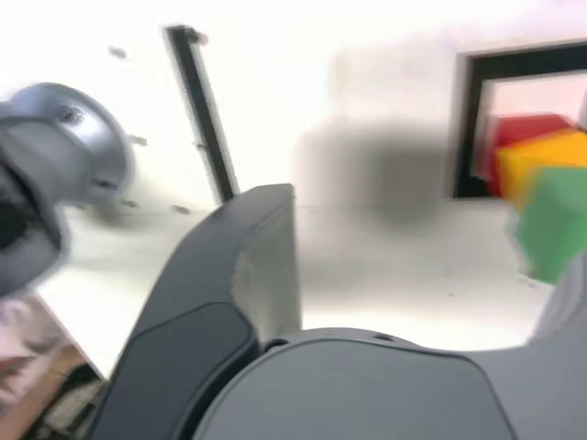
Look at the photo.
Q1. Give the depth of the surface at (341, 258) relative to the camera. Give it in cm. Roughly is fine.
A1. 33

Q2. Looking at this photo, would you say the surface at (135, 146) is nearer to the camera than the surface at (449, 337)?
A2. yes

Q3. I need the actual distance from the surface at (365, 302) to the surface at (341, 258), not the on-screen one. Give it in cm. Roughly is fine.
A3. 6

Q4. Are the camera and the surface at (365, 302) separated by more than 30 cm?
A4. yes

